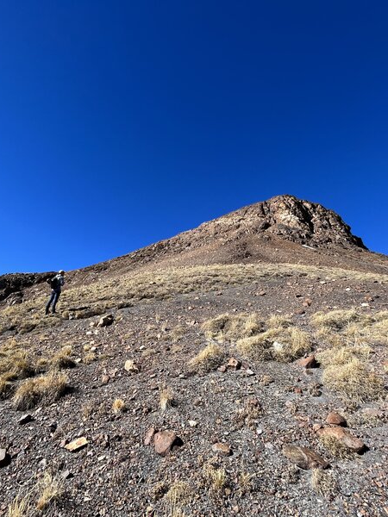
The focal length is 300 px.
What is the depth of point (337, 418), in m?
5.18
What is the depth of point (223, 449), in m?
4.86
